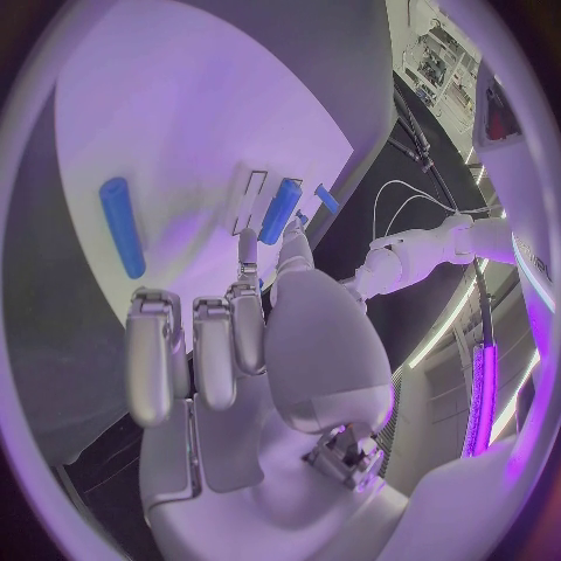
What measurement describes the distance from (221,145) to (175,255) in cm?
7.7

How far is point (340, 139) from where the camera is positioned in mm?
195

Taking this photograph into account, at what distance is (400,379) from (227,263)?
2.10m

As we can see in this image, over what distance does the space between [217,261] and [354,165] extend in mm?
397

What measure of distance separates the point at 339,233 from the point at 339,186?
38.4cm

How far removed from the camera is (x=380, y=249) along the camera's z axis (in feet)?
1.03

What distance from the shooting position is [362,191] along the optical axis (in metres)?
0.60

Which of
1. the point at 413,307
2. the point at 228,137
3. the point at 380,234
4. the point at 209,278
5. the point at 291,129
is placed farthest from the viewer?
the point at 413,307

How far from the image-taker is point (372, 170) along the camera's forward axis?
1.791ft

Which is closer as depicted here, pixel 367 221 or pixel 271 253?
pixel 271 253

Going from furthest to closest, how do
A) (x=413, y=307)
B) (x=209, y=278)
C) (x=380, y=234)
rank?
(x=413, y=307)
(x=380, y=234)
(x=209, y=278)

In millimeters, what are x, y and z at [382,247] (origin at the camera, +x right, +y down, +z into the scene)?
(255, -62, 319)

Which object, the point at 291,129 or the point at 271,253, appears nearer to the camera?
the point at 291,129

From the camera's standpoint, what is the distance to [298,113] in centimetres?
10.8

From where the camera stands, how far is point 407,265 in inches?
11.51

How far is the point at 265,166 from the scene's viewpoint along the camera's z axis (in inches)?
5.02

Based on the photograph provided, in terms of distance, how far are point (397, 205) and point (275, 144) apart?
0.69m

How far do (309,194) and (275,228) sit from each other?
0.12 metres

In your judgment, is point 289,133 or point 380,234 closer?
point 289,133

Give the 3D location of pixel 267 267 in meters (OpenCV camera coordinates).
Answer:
(-0.017, -0.022, 0.343)

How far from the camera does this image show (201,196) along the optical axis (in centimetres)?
9.9

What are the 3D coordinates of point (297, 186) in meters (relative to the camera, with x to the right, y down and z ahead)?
(0.022, -0.074, 0.145)

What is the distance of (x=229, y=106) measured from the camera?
0.07 meters
